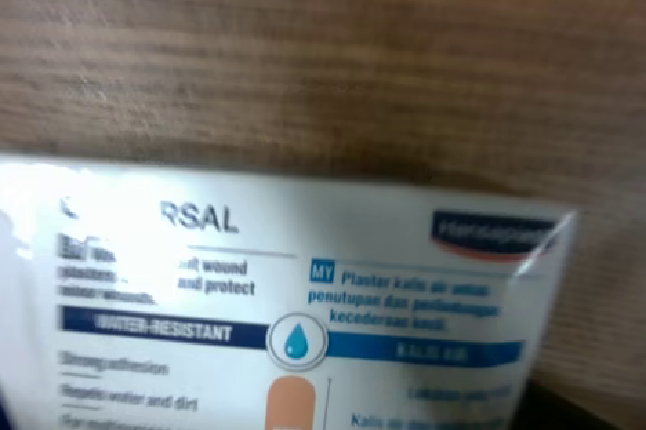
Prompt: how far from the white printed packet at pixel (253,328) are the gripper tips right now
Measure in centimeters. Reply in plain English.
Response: The Euclidean distance from the gripper fingertips to the white printed packet at pixel (253,328) is 4.3 cm.

